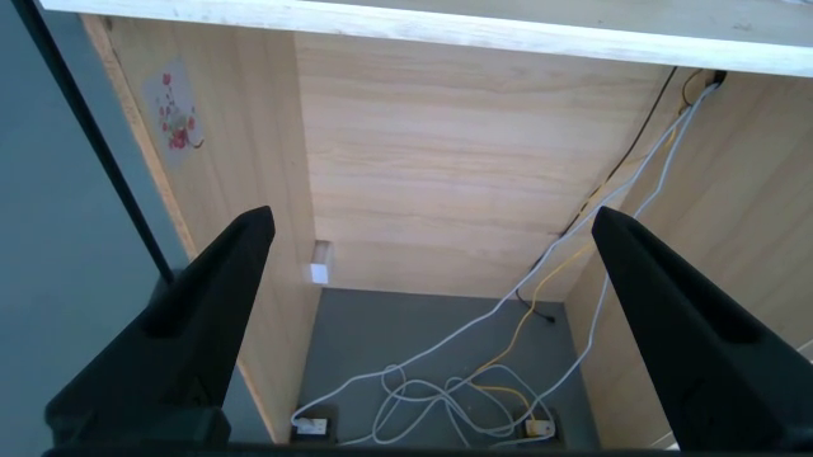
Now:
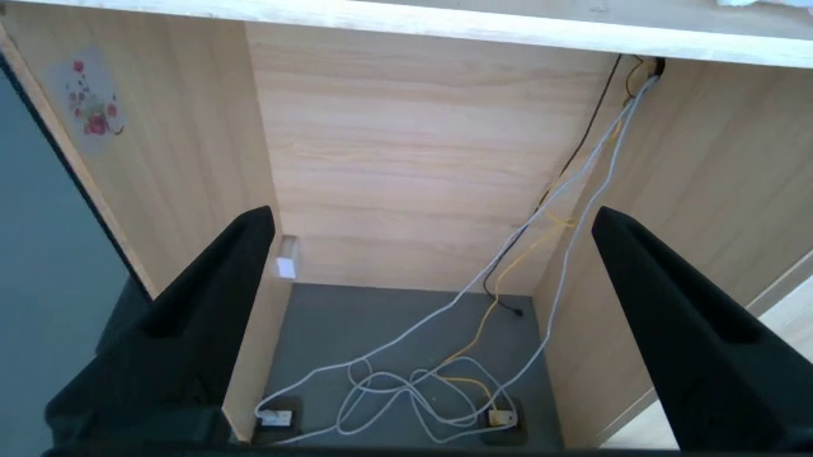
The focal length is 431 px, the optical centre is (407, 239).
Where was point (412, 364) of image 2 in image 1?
[446, 372]
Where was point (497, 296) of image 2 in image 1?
[533, 303]
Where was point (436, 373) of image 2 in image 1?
[471, 382]
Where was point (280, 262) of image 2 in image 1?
[313, 267]
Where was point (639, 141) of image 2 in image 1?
[694, 150]
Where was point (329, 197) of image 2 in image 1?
[366, 203]
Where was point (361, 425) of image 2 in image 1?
[397, 435]
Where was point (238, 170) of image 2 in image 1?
[285, 178]
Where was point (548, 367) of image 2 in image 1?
[583, 376]
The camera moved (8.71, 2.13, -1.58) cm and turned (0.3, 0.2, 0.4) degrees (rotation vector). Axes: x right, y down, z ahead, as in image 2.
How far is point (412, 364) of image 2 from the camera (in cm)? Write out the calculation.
In image 1: (446, 372)
Lens distortion: small
With the camera's turn undone = (446, 372) rotated by (-0.3, -0.2, -0.4) degrees = (445, 374)
Shift in x = 445 - 412 = 33 px
Pixels from centre = 445 - 407 = 38 px
Depth = (focal length * move right - pixels from centre * move ahead) / shift = (431 * 8.71 - 38 * (-1.58)) / 33 = (3754.01 - (-60.04)) / 33 = 3814.05 / 33 = 115.6 cm
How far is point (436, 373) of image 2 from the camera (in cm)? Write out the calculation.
In image 1: (471, 382)
Lens distortion: small
With the camera's turn undone = (471, 382) rotated by (-0.3, -0.2, -0.4) degrees = (471, 384)
Shift in x = 471 - 436 = 35 px
Pixels from centre = 471 - 407 = 64 px
Depth = (focal length * move right - pixels from centre * move ahead) / shift = (431 * 8.71 - 64 * (-1.58)) / 35 = (3754.01 - (-101.12)) / 35 = 3855.13 / 35 = 110.1 cm
